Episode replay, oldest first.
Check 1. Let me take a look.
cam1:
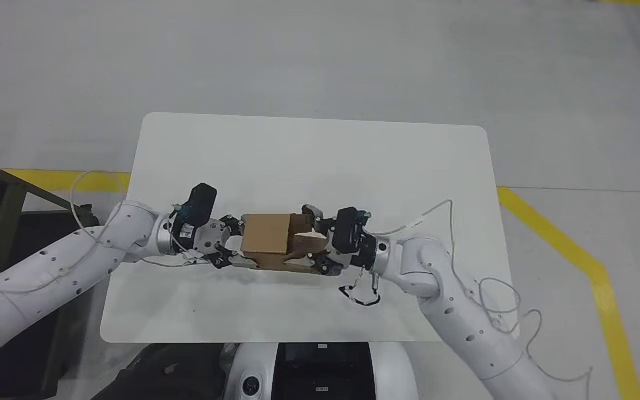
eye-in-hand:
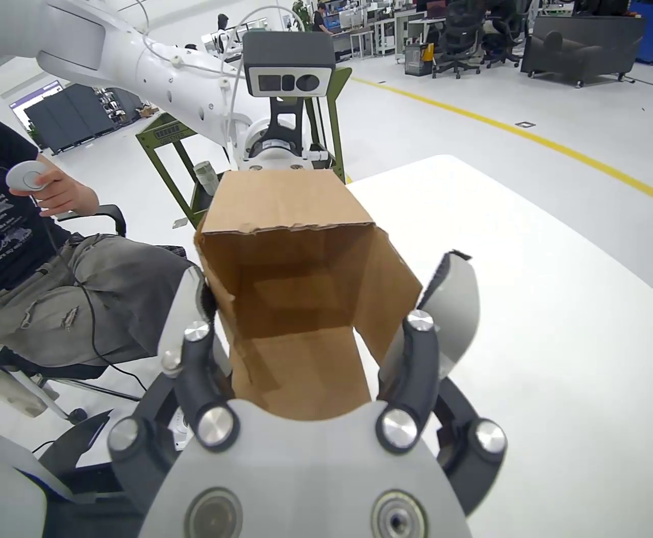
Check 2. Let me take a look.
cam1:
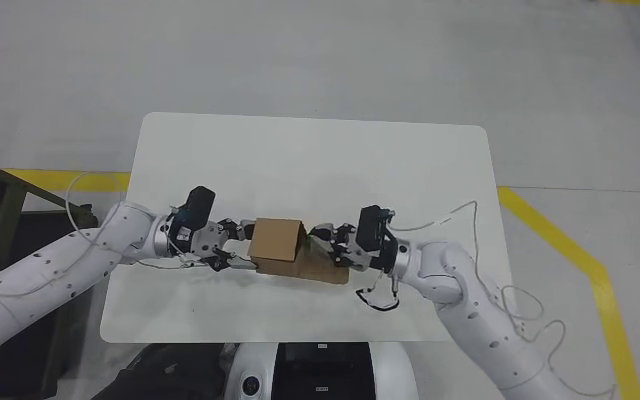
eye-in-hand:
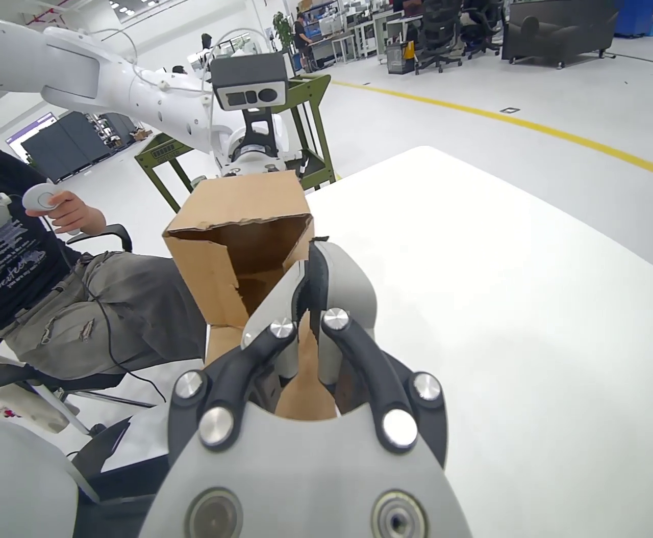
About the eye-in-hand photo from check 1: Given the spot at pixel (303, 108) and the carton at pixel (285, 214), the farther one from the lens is the spot at pixel (303, 108).
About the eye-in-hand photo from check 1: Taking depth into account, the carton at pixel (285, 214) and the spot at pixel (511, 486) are 292 mm apart.
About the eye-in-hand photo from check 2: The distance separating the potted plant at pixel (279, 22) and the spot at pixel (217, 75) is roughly 6069 mm.
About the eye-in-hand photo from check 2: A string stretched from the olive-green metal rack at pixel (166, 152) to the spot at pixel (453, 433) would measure 967 mm.
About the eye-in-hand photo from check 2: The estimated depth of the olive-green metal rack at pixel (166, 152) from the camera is 771 mm.
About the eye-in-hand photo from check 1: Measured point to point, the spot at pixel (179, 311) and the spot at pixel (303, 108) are 236 mm apart.
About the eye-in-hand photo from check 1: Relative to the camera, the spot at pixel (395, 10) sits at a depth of 3797 mm.
